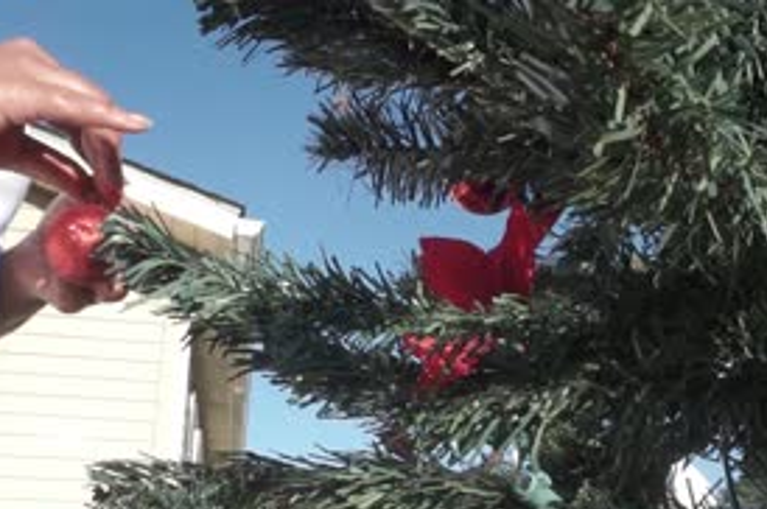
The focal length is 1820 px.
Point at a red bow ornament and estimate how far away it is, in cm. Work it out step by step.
Location: (477, 278)
Opposite edges: (426, 387), (513, 197)
Size in pixels = sqrt((513 - 426)^2 + (387 - 197)^2) = 209 px
Actual size: about 15.0 cm
Depth = focal length * actual size / size in pixels = 1820 * 15.0 / 209 = 130.6 cm
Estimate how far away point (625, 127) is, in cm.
98.9
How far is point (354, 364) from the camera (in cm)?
127.5
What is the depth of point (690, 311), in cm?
117.7
